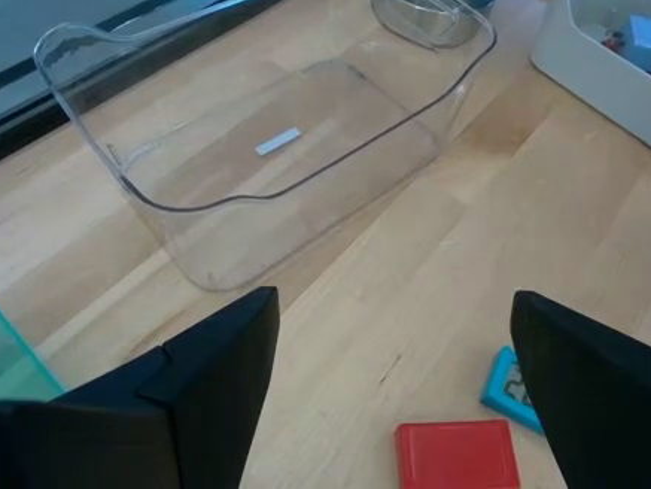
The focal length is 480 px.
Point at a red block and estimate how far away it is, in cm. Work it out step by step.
Position in the image: (455, 453)
Edges: (398, 454), (513, 454)
Size in pixels = 513 − 398 = 115 px
True size ≈ 6.2 cm
Depth = focal length × true size ÷ size in pixels = 480 × 6.2 ÷ 115 = 25.9 cm
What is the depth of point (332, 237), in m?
0.344
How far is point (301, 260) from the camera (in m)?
0.331
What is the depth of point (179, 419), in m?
0.060
